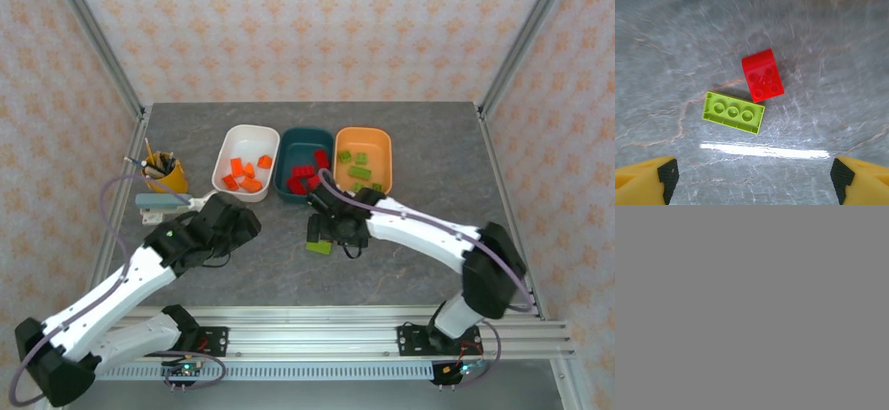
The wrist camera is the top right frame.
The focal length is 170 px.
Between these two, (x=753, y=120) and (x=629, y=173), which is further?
(x=753, y=120)

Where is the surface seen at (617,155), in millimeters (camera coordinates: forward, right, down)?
(227, -186, 74)

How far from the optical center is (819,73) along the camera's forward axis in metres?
0.169

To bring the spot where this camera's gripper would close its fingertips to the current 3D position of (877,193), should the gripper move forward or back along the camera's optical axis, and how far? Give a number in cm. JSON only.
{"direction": "back", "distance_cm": 3.2}

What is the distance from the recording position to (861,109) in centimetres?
16.8

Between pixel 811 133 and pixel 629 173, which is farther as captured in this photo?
pixel 811 133

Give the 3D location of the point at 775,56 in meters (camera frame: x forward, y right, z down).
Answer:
(0.173, 0.023, -0.046)

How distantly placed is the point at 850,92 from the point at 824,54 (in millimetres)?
46

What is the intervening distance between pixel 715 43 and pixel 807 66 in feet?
0.328

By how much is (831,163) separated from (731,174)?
11.7 cm

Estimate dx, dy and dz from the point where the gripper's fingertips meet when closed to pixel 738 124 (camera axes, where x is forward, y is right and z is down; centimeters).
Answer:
(8.8, -1.7, -1.0)

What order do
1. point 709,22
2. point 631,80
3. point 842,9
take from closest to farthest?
1. point 842,9
2. point 709,22
3. point 631,80

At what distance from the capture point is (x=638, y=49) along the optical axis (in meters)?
0.196

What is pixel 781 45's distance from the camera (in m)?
0.170

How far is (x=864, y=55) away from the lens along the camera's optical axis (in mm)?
160

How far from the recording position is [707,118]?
18.2 centimetres

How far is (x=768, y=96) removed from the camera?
0.162m

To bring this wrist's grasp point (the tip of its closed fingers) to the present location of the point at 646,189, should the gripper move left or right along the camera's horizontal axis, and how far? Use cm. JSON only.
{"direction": "left", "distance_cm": 4.4}

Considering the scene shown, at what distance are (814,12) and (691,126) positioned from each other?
0.601 ft

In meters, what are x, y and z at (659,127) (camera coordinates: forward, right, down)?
(0.209, -0.119, 0.033)

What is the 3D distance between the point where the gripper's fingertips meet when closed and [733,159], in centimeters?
11.6

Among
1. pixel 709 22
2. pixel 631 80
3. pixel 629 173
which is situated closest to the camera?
pixel 629 173

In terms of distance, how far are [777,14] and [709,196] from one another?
9.13 inches

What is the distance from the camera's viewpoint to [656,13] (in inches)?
7.30

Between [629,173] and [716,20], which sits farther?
[716,20]

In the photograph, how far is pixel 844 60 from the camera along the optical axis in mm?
163

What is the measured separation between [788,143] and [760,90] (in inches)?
2.83
